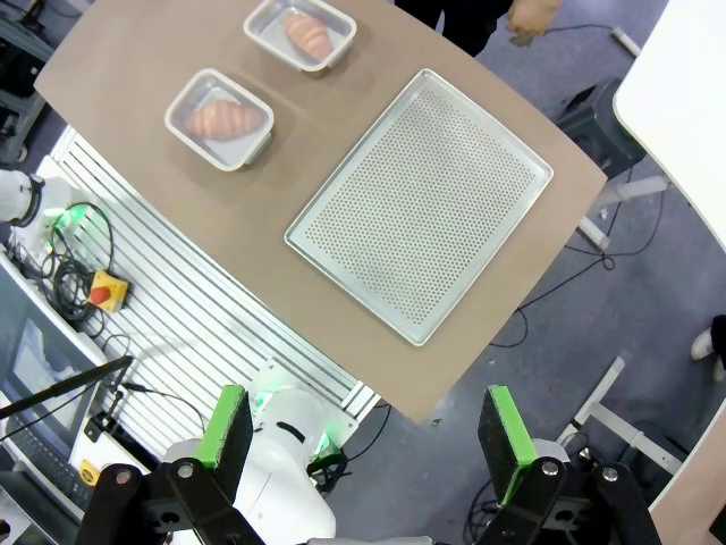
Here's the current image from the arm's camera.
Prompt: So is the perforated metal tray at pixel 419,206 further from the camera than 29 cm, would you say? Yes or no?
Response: yes

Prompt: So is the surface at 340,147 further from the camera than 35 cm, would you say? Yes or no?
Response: yes

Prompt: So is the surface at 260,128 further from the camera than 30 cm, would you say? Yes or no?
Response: yes

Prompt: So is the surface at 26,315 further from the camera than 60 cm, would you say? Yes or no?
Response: yes

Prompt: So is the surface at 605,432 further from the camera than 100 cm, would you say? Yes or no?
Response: yes

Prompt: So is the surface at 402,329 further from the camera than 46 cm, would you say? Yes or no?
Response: yes

